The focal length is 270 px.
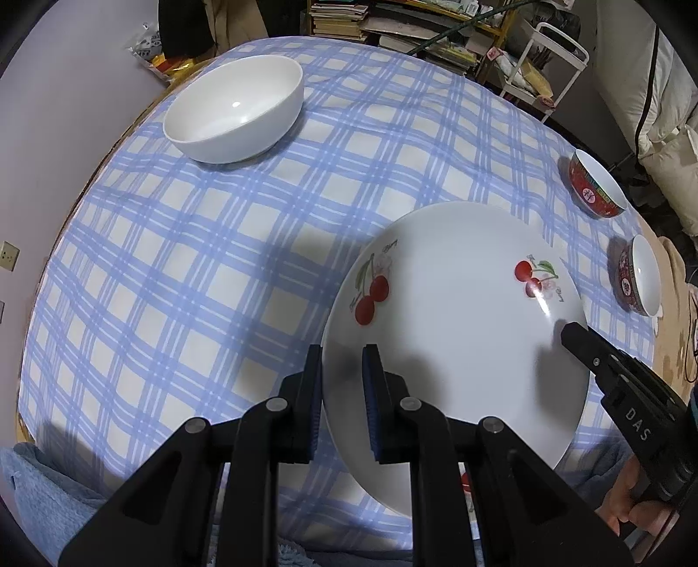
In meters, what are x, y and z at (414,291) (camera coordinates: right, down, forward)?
(0.039, 0.004, 0.147)

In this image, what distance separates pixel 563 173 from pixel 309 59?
40.8cm

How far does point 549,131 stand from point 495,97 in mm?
110

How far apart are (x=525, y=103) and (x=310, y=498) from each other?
1.18 metres

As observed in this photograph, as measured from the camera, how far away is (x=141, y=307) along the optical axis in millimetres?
181

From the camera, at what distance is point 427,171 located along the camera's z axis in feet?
0.76

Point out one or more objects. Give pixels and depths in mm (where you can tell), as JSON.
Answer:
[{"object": "white wire trolley", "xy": [545, 70]}, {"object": "plain white bowl", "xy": [235, 113], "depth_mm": 235}]

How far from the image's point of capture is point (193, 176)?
21.7 centimetres

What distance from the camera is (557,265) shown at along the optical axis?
0.14m

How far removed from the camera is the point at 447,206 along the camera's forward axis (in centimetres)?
13.7

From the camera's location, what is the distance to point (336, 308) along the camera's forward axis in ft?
0.37

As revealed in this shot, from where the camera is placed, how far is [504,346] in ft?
0.49

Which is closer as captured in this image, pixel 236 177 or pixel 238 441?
pixel 238 441

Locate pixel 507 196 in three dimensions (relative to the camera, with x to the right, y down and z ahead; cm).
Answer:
(17.2, -9.3, 23.8)

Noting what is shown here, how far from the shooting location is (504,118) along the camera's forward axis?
0.943 feet

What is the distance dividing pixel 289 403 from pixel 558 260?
0.19 metres

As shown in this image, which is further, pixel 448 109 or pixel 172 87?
pixel 172 87

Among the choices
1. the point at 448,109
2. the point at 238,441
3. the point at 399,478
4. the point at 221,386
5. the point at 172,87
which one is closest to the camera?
the point at 238,441
